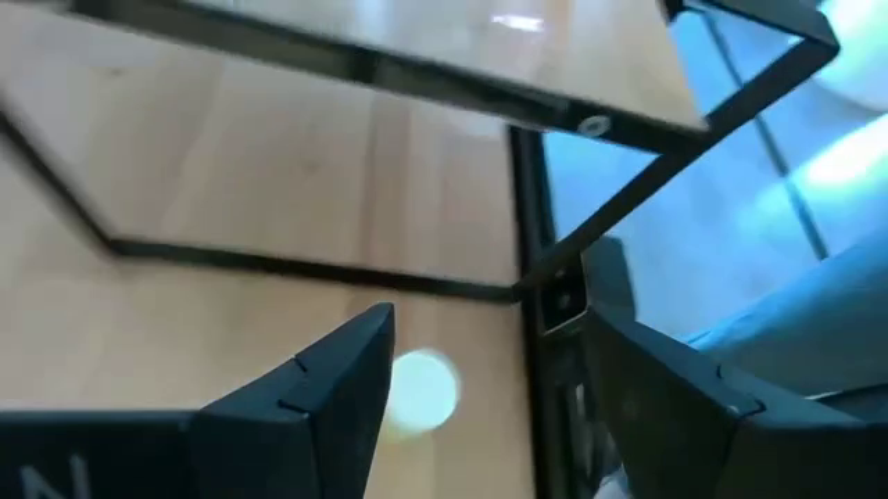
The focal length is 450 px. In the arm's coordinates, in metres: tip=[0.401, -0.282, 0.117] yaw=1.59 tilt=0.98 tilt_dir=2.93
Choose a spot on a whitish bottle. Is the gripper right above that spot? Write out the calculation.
Whitish bottle: pixel (415, 386)
Where the gripper would land: (427, 394)
Gap right in the picture ≈ -0.004 m
Gap up in the picture ≈ 0.003 m
Picture right, in the arm's axes = (cos(yaw), sin(yaw)) = (cos(1.59), sin(1.59)) = (-0.019, 1.000)
Picture up, in the arm's axes = (-sin(yaw), cos(yaw)) = (-1.000, -0.019)
Move = gap right × picture right + gap up × picture up = -0.004 × (-0.019, 1.000) + 0.003 × (-1.000, -0.019) = (-0.003, -0.004) m
Target = tip + move = (0.401, -0.282) + (-0.003, -0.004) = (0.398, -0.286) m
Distance to move = √((-0.003)² + (-0.004)²) = 0.005 m
Lined up (within 0.02 m)? 0.005 < 0.02, so yes
